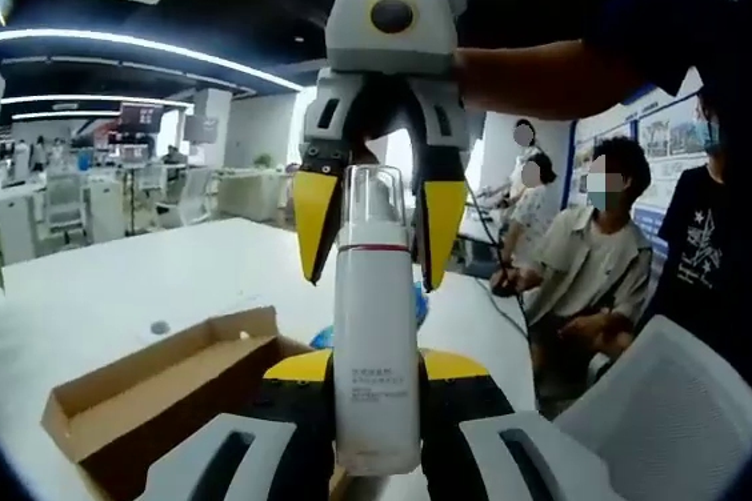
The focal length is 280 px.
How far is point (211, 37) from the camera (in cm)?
277.1
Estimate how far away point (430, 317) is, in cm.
58.0
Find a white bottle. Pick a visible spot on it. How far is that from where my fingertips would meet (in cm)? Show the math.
Where the fingertips would meet: pixel (372, 335), depth ~ 12.4 cm
White bottle: pixel (375, 355), depth ~ 8.5 cm
Ahead = object depth - fingertip depth = 8.5 - 12.4 = -3.9 cm
Right of the fingertips ~ 0.2 cm
Down from the fingertips ~ -0.9 cm
Straight-line distance = sqrt(ahead**2 + right**2 + down**2) = sqrt((-3.9)**2 + 0.2**2 + (-0.9)**2) = 4.0 cm
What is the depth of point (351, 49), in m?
0.139
